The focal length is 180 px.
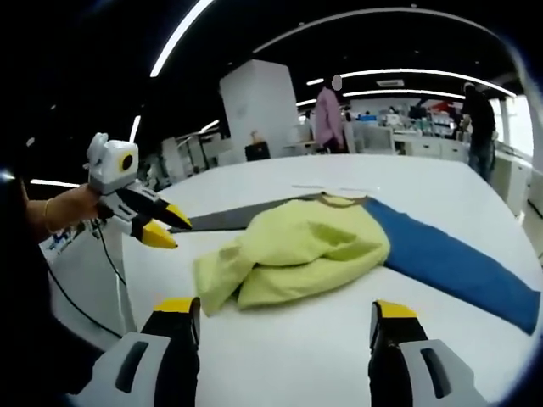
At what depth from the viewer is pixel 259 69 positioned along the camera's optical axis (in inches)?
88.92

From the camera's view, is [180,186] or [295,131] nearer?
[180,186]

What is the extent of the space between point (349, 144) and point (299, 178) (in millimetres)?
1882

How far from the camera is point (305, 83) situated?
155.11 inches

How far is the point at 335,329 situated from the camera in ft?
0.479

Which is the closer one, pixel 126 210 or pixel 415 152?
pixel 126 210

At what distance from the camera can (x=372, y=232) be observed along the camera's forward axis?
0.254 m

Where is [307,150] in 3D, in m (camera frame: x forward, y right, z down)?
(2.982, 0.452, -1.198)

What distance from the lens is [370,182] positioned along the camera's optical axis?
1.609 ft

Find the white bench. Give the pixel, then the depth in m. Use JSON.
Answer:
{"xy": [288, 339], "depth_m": 0.147}

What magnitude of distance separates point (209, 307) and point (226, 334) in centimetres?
5.0

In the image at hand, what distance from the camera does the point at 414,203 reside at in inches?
12.83

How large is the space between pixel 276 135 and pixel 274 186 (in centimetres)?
256.0

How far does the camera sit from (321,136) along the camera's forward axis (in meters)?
1.665

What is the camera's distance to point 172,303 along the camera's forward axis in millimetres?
80

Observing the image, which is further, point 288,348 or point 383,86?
point 383,86

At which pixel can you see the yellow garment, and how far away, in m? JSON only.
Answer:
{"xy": [297, 251], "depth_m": 0.232}

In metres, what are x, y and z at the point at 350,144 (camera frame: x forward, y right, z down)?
(2.113, 0.910, -0.980)

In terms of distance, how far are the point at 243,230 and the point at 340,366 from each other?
32.2 cm
